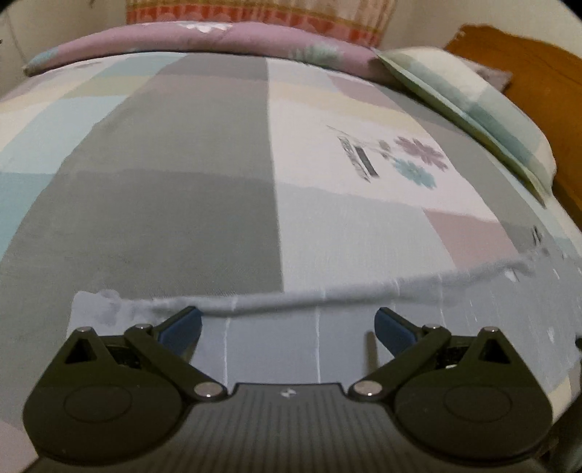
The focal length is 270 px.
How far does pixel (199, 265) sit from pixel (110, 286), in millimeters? About 63 millimeters, straight-line.
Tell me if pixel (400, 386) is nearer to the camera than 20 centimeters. yep
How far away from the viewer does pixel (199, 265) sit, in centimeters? Somewhere near 17 centimeters.
